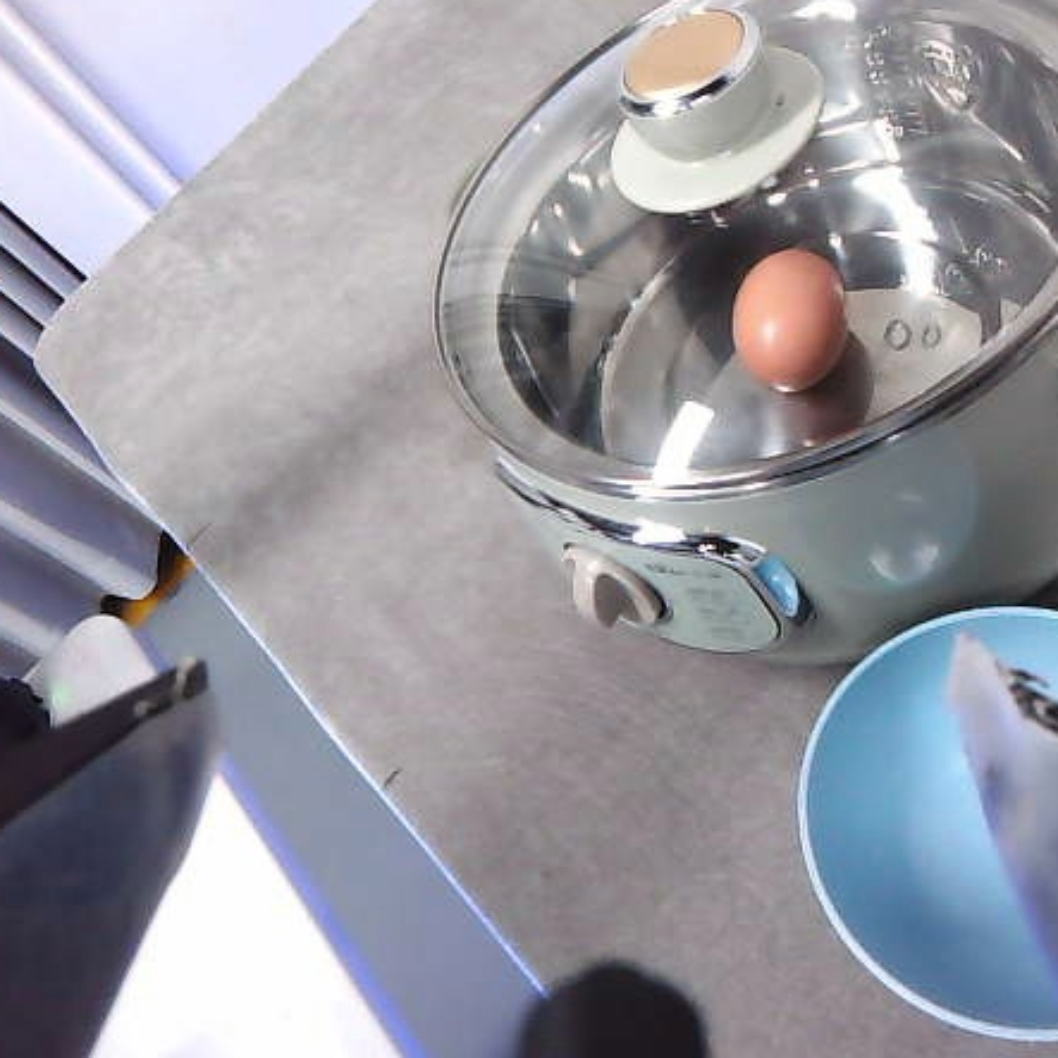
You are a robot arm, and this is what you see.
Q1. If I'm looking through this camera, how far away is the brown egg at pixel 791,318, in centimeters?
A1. The camera is 38.1 centimeters from the brown egg at pixel 791,318.

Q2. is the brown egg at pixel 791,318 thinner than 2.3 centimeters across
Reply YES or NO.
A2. NO

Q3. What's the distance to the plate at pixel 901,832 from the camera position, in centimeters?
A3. It's about 34.5 centimeters away.

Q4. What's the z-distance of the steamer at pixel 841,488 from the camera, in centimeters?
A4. 29.6 centimeters, roughly.

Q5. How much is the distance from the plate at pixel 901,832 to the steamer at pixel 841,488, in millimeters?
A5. Roughly 124 millimeters in a straight line.

